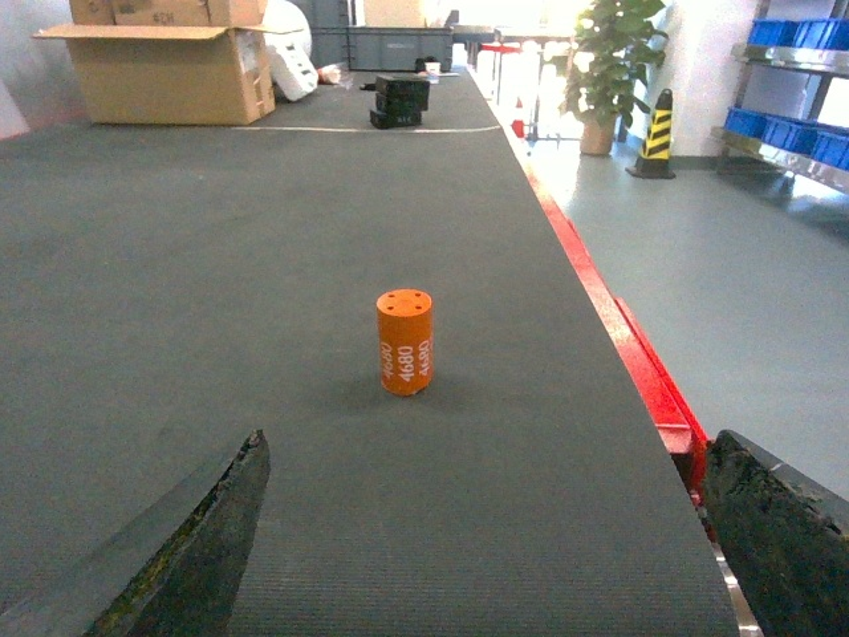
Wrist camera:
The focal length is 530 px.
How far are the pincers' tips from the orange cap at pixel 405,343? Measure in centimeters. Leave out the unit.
31.6
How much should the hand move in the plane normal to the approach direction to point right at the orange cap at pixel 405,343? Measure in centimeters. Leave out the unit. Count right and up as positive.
-3.4, -14.6
